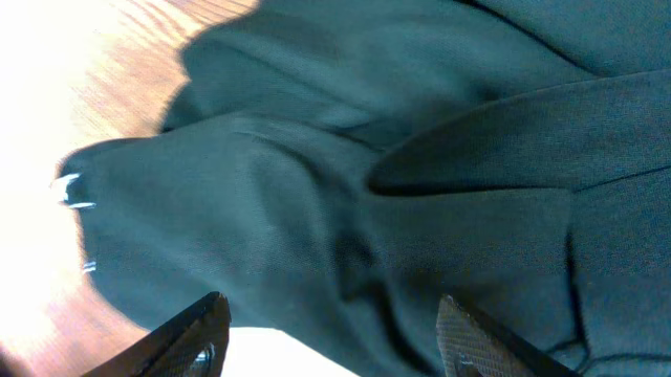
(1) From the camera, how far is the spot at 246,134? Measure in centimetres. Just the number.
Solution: 17.4
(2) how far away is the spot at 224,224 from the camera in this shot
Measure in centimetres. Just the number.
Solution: 18.0
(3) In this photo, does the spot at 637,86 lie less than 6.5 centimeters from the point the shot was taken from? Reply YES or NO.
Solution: NO.
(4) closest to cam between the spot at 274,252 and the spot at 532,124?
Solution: spot at 532,124
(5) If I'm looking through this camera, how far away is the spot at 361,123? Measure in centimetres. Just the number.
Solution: 17.0
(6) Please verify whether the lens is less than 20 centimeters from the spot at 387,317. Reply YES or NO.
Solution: YES.
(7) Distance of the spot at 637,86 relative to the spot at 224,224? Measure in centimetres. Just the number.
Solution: 18.1
